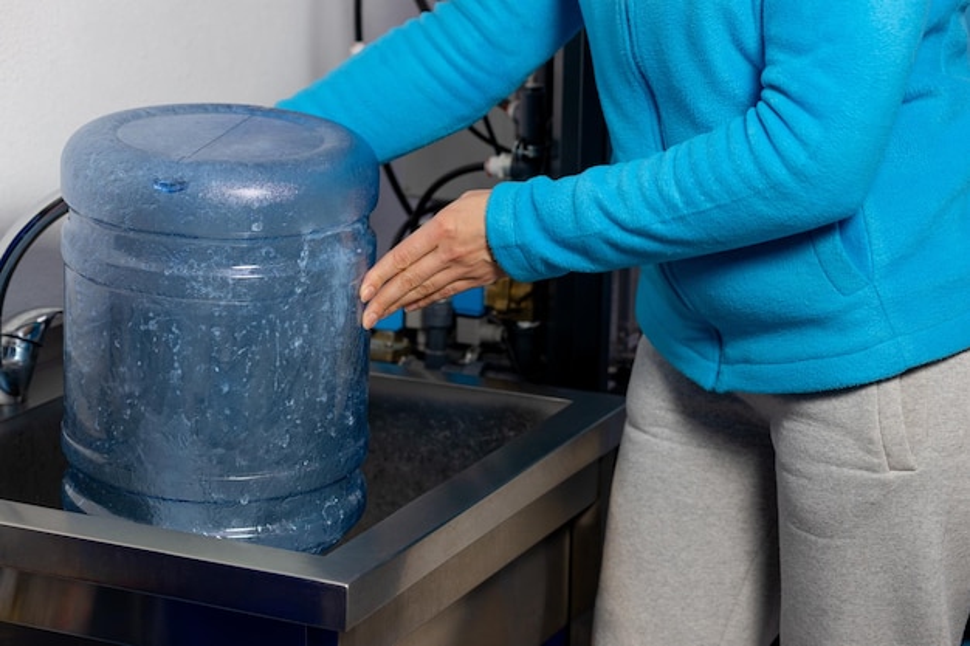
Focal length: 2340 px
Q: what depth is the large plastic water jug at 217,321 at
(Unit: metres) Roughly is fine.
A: 2.0m.
